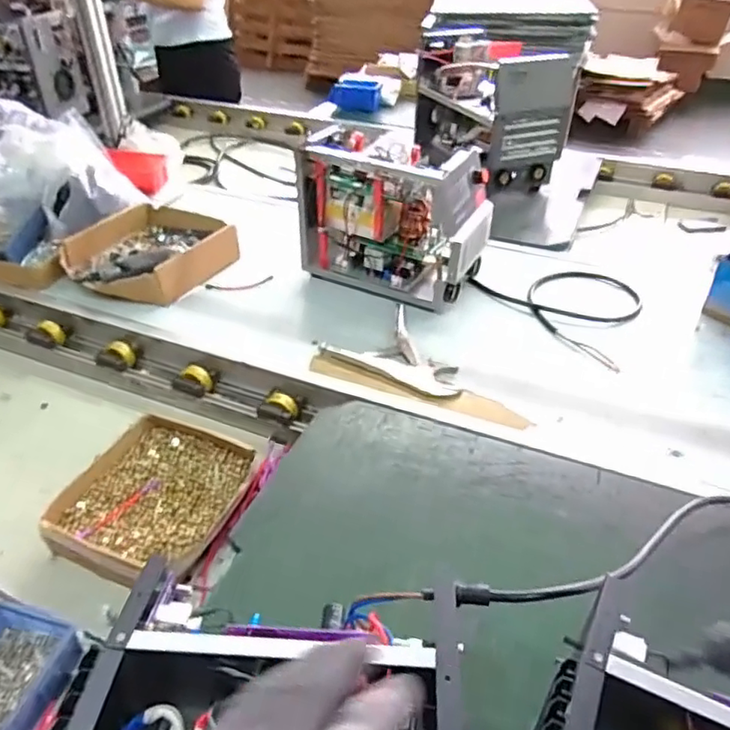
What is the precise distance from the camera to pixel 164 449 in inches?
31.77

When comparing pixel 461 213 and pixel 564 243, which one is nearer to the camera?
pixel 461 213

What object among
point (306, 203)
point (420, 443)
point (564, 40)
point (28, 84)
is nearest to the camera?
point (420, 443)

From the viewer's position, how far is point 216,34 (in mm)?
2130

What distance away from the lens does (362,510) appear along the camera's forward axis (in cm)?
64.6

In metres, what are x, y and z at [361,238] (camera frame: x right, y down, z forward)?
(-0.006, -0.216, 1.020)

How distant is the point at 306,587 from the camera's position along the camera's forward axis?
55.7cm

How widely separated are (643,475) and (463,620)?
30.9 cm

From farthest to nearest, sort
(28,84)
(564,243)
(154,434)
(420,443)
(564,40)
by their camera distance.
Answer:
(564,40)
(28,84)
(564,243)
(154,434)
(420,443)

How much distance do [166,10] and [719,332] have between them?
2.064m

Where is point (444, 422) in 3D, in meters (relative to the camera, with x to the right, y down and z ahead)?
(0.104, 0.075, 0.776)

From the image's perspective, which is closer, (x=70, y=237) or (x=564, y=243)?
(x=70, y=237)

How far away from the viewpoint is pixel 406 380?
0.842 meters

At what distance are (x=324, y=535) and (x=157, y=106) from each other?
6.108ft

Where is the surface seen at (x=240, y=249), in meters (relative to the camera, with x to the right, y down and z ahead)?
(-0.237, -0.220, 1.132)

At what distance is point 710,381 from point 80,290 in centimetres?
99.4

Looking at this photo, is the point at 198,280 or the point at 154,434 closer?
the point at 154,434

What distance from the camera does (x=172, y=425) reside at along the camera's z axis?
835 mm

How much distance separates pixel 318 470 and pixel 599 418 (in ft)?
1.234

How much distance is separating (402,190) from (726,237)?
36.84 inches

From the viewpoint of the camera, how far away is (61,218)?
1.062 meters

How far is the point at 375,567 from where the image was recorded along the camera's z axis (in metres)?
0.585

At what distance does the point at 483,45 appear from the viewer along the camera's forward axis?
1393 millimetres
